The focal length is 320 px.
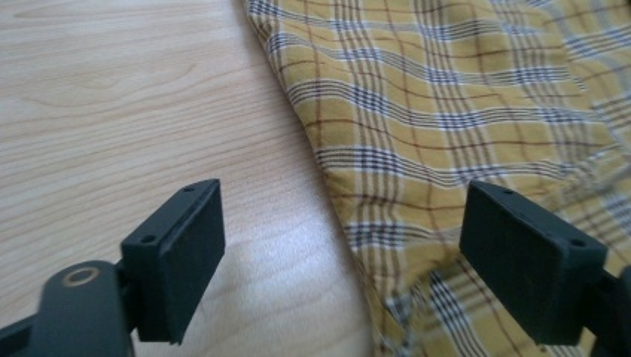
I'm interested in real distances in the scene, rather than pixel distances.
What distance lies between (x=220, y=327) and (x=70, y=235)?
68mm

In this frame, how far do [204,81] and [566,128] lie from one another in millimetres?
175

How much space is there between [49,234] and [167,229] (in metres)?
0.086

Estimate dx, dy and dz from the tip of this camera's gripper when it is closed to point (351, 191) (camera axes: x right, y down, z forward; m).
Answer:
(0.004, -0.003, 0.004)

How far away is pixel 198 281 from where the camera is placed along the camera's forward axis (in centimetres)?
8.0

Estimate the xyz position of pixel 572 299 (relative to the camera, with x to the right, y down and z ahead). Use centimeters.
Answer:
(5.2, 2.4, 6.5)

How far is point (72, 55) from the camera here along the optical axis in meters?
0.162

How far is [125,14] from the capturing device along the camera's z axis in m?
0.179

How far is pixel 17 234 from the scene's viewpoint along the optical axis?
11.9 cm

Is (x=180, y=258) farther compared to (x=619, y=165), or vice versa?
(x=619, y=165)

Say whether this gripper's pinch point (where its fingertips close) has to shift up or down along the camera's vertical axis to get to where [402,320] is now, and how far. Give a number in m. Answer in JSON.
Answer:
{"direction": "down", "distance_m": 0.034}

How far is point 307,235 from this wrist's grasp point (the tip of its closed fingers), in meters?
0.024

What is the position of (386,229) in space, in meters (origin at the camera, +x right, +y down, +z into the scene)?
(0.025, 0.018, 0.114)

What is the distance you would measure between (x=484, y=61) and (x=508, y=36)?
20 millimetres

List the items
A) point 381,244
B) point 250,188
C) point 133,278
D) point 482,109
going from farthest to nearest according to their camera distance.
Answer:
point 482,109
point 250,188
point 381,244
point 133,278

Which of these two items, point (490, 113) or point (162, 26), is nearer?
point (490, 113)

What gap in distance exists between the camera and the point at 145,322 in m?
0.066

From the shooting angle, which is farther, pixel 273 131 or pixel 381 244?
pixel 273 131

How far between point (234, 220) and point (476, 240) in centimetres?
8.6

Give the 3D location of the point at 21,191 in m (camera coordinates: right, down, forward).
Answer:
(-0.116, 0.005, 0.127)

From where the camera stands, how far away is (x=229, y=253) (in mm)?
122

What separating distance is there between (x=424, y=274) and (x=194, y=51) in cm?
15.4

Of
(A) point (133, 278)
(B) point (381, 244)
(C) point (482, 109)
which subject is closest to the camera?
(A) point (133, 278)

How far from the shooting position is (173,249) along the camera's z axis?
0.067 metres

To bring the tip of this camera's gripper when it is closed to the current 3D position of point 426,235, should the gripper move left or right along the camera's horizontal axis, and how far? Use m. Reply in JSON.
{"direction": "right", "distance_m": 0.030}

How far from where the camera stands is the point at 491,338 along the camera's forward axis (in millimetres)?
111

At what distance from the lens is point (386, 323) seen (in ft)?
0.316
